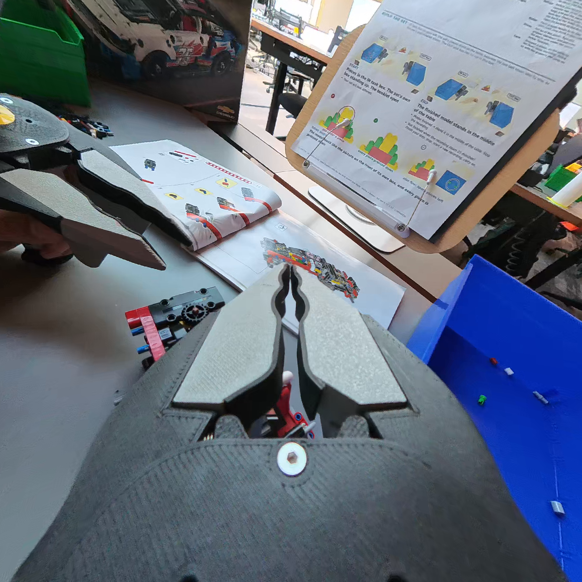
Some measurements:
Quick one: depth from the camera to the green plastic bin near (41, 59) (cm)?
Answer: ~39.6 centimetres.
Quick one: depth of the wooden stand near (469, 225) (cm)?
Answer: ~35.1 centimetres.
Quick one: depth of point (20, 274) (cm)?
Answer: ~22.6 centimetres.
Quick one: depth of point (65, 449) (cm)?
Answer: ~16.0 centimetres.
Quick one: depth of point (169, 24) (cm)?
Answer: ~52.0 centimetres.
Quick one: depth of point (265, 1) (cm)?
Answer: ~446.2 centimetres.
